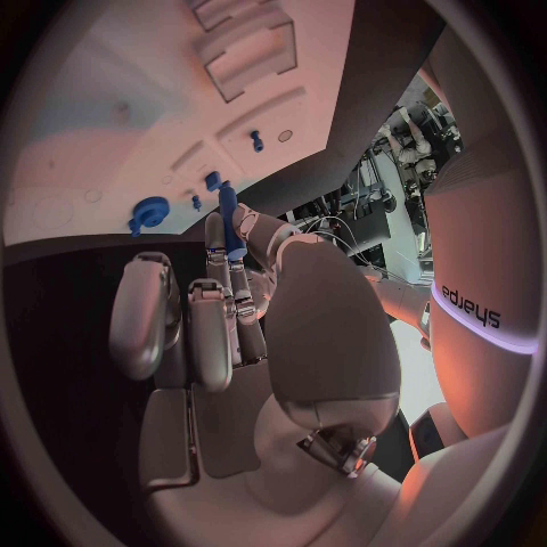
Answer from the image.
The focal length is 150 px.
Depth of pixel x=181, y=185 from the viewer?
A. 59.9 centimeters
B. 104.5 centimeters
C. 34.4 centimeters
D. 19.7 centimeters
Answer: D. 19.7 centimeters
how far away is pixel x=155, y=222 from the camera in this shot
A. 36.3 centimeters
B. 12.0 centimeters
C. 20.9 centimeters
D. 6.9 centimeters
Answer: C. 20.9 centimeters
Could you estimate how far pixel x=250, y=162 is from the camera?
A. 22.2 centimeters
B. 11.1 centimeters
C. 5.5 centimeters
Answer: A. 22.2 centimeters
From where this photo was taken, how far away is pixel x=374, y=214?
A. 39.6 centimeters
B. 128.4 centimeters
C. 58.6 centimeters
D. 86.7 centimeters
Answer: B. 128.4 centimeters
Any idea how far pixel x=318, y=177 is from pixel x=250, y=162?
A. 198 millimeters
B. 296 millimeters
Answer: B. 296 millimeters
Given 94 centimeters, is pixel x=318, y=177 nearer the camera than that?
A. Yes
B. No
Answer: A. Yes
